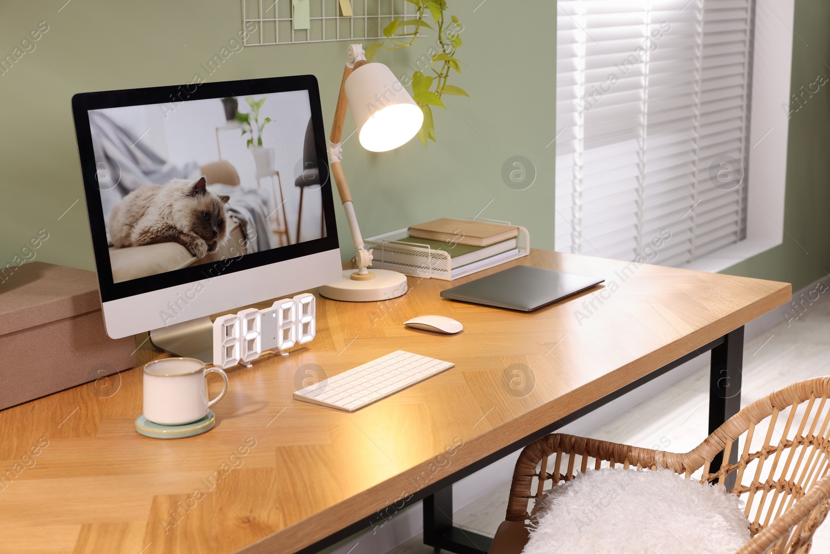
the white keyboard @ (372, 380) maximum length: 0.30 m
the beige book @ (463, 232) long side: 0.27 m
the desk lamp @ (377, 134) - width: 0.18 m
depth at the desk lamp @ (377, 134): 2.88 m
